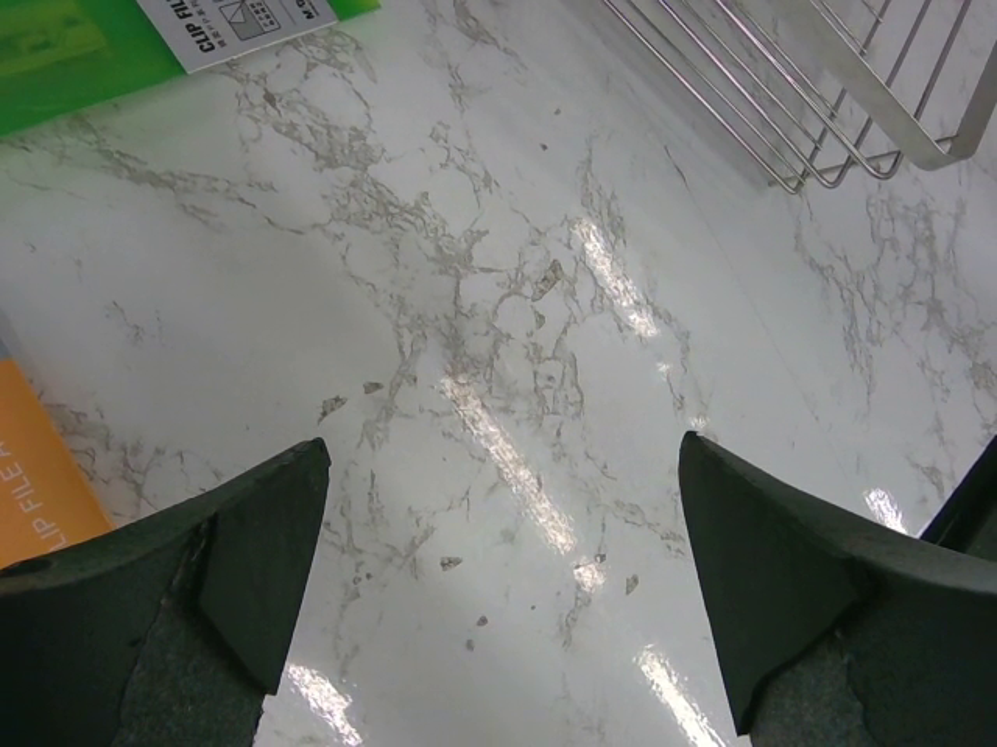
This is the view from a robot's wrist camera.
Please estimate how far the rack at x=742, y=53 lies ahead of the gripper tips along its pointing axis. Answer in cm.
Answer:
Close to 32.1cm.
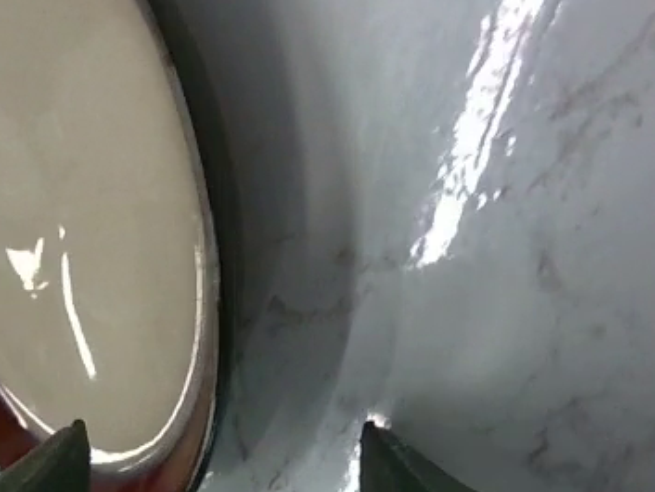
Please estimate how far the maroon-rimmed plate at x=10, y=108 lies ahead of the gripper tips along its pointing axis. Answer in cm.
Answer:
Close to 11.3cm.
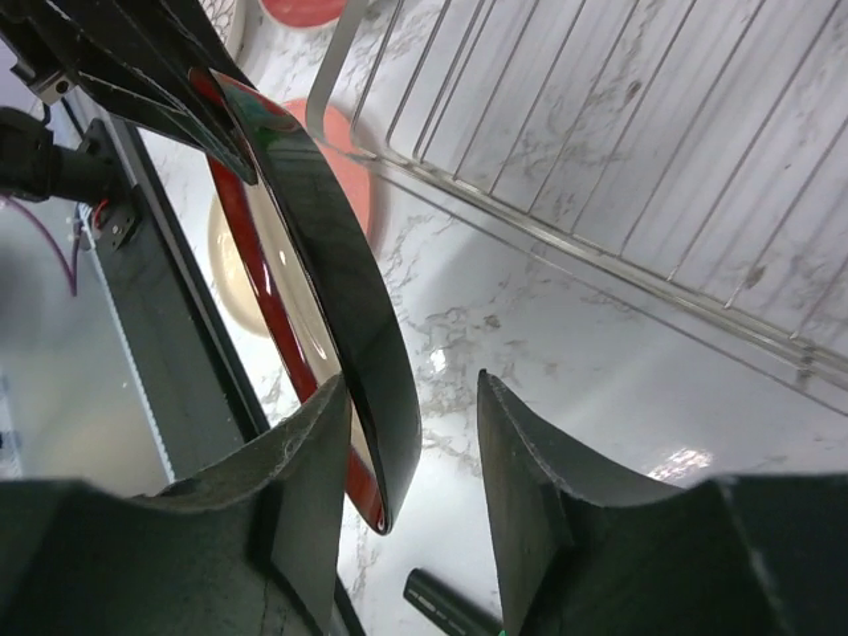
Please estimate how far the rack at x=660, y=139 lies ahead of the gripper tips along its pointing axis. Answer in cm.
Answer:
Close to 18.6cm.
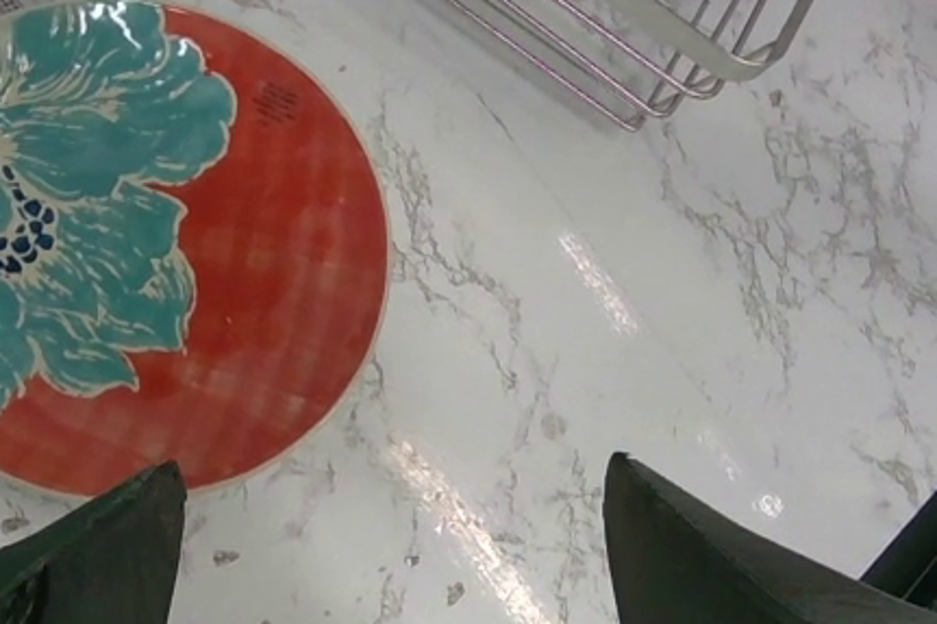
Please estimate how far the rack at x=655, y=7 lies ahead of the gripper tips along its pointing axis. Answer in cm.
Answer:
Close to 24.7cm.
